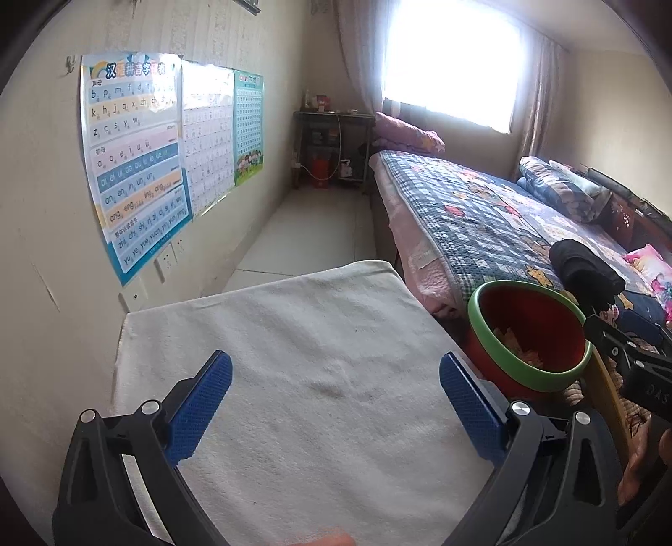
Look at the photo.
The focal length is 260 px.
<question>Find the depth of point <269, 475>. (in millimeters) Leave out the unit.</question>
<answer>218</answer>
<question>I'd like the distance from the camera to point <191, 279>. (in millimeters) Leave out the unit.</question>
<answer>861</answer>
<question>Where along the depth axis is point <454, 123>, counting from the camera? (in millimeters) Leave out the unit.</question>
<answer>2055</answer>
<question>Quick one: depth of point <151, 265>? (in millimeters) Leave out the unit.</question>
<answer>617</answer>
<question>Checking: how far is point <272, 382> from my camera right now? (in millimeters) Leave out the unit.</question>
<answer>315</answer>
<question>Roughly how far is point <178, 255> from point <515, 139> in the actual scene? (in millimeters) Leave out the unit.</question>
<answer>3180</answer>
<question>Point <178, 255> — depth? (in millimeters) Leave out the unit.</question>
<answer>755</answer>
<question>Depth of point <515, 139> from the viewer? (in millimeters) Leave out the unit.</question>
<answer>2009</answer>
